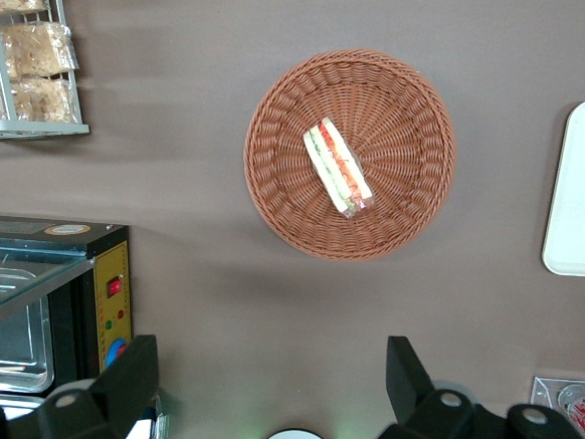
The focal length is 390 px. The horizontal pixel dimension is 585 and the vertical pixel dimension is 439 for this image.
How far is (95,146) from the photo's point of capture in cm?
62.9

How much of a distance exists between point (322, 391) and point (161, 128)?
1.709 ft

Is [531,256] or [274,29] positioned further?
[531,256]

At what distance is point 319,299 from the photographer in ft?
2.136

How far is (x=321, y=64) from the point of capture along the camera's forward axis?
521 mm

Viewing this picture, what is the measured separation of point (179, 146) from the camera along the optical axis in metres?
0.617

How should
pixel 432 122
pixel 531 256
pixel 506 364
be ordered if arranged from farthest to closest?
pixel 506 364 > pixel 531 256 > pixel 432 122

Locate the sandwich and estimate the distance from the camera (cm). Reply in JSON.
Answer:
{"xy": [336, 167], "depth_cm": 50.8}

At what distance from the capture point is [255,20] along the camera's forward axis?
0.567m

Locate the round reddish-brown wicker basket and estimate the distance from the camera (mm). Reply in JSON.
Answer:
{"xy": [402, 141], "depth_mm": 570}

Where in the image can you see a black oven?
[50,302]

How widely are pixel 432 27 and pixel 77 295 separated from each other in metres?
0.622

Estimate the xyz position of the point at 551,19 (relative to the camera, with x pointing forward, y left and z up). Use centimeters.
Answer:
(53.1, -36.3, 28.0)

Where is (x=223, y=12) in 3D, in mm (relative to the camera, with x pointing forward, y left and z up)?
(568, 100, 303)

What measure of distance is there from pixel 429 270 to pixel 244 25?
47.2cm

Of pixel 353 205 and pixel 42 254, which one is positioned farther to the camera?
pixel 42 254

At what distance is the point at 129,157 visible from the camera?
628 mm

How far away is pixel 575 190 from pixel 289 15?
19.71 inches

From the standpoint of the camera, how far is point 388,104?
56.2 cm

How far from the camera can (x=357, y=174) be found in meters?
0.495
